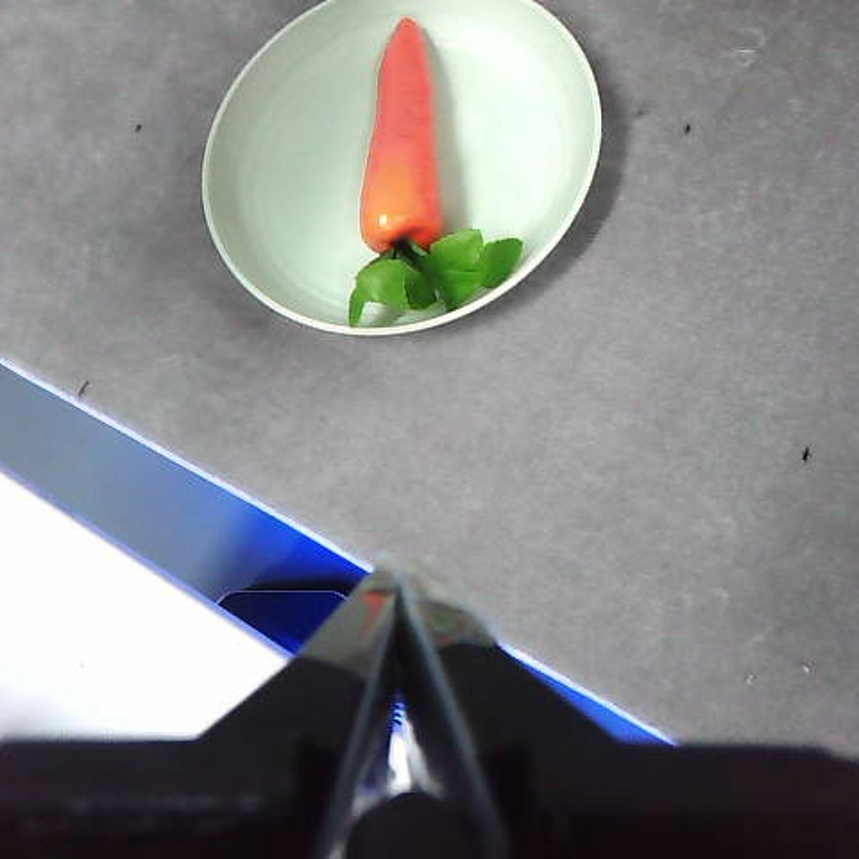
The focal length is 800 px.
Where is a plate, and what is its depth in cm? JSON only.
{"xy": [516, 88], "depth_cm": 40.4}
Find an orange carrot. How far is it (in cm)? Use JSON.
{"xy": [399, 179], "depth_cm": 36.6}
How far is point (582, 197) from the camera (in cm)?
36.1
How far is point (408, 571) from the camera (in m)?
0.357
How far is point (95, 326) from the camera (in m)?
0.430
